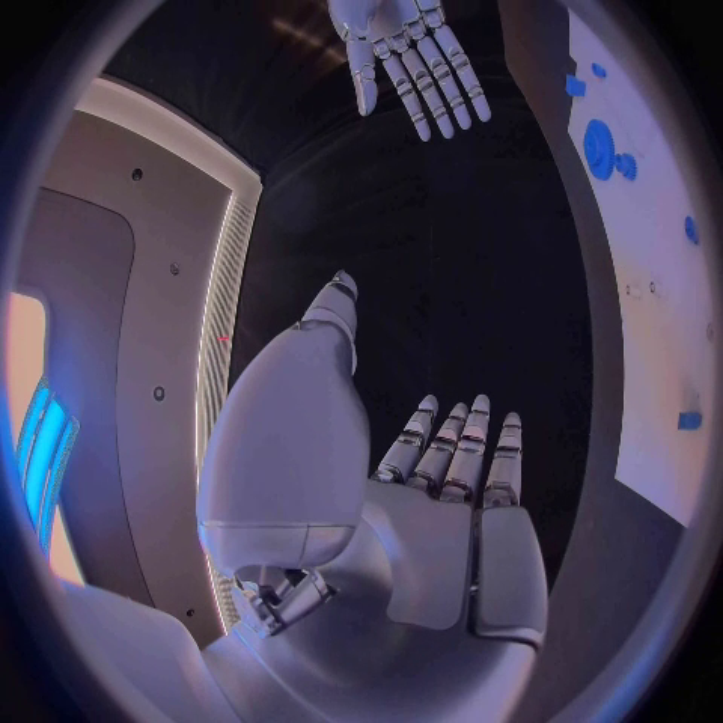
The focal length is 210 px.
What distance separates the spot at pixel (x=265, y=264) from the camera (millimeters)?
About 994 mm from the camera.
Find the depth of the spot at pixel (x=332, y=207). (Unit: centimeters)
77.2 cm.
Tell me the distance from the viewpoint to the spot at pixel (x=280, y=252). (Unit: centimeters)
That's 92.4 cm.
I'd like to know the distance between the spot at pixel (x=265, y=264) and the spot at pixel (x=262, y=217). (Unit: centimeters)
Close to 37.8 cm.
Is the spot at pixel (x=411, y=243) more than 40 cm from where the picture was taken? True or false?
True
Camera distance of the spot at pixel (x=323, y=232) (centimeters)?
The camera is 77.8 cm from the spot at pixel (x=323, y=232).
